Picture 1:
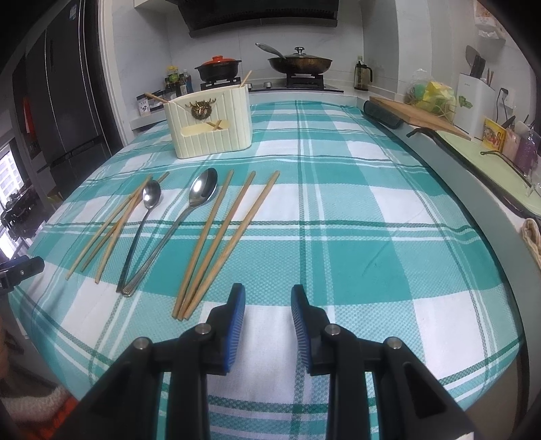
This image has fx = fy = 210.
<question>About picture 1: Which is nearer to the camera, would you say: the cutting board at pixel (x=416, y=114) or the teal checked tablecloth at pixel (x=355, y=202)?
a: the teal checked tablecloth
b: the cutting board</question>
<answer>a</answer>
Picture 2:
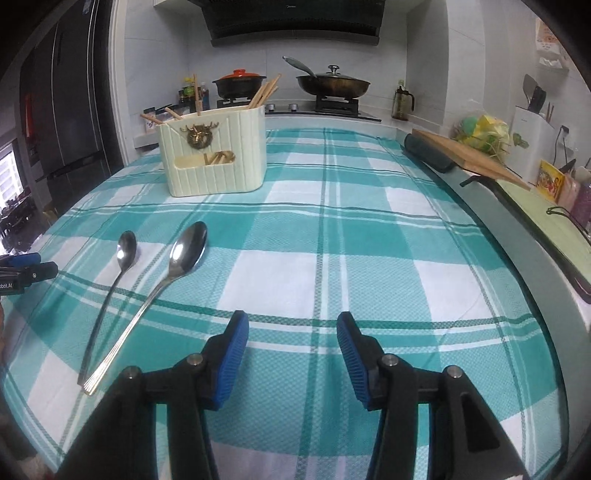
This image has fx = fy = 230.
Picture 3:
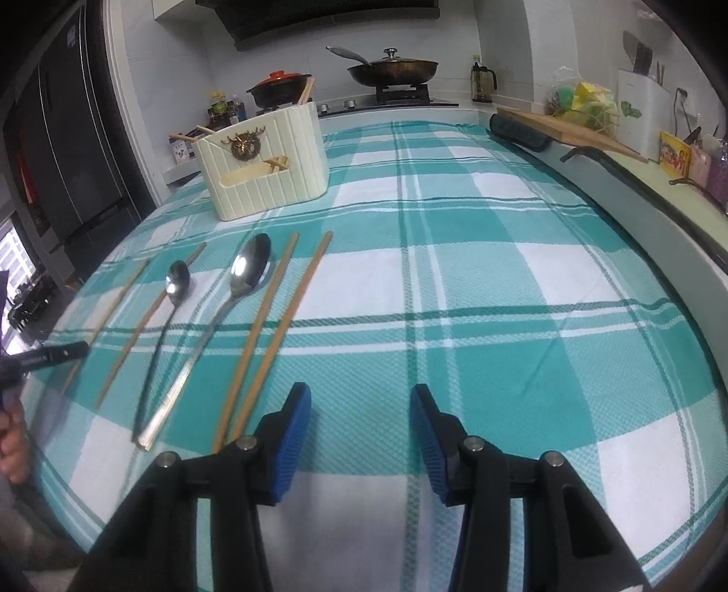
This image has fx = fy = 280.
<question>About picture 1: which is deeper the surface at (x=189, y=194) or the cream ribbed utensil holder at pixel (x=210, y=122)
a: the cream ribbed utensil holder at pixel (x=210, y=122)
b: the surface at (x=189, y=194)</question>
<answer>a</answer>
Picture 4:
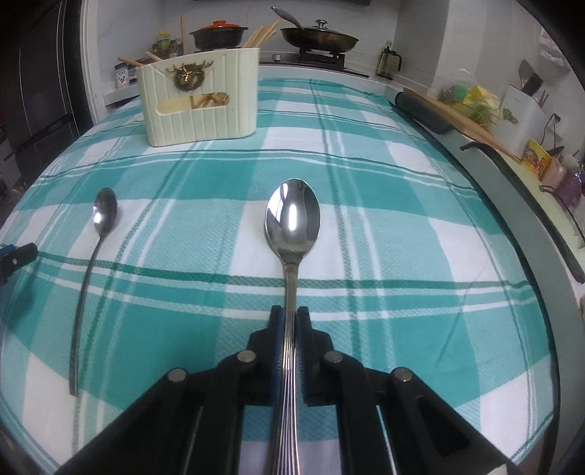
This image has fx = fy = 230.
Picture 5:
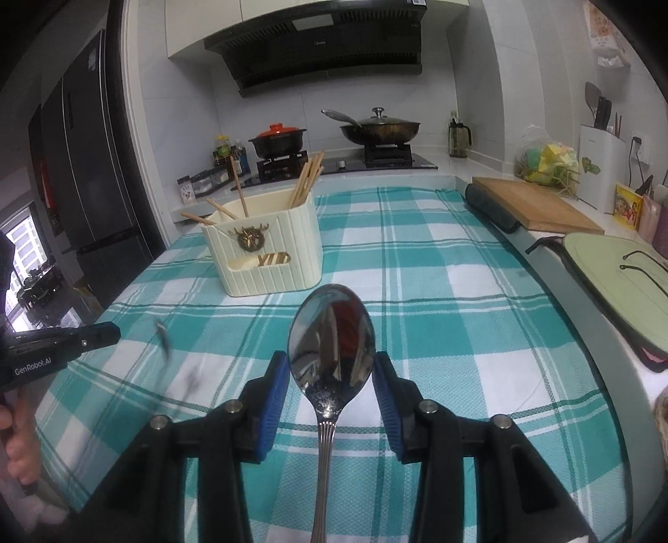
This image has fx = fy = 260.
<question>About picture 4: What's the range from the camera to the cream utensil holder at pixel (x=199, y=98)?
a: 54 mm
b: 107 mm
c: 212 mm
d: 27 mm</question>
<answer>c</answer>
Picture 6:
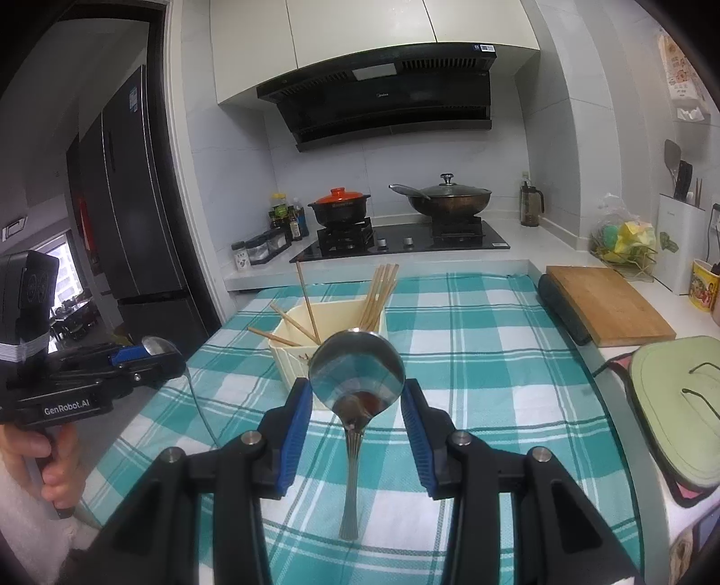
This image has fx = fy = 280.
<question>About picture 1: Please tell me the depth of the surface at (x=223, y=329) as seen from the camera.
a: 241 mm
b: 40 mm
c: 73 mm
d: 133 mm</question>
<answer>c</answer>
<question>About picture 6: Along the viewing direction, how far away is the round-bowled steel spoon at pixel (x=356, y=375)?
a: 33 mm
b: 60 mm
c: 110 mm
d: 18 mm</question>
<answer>c</answer>
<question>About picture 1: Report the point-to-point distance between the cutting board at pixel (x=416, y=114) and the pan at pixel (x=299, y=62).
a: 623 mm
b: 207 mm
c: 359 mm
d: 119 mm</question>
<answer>a</answer>
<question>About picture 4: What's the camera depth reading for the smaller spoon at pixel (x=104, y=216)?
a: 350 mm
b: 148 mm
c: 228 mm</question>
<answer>b</answer>
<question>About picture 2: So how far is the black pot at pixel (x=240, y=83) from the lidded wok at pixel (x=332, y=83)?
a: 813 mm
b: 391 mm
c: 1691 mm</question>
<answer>b</answer>
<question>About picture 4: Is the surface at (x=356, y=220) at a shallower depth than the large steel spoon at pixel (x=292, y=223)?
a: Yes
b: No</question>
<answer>b</answer>
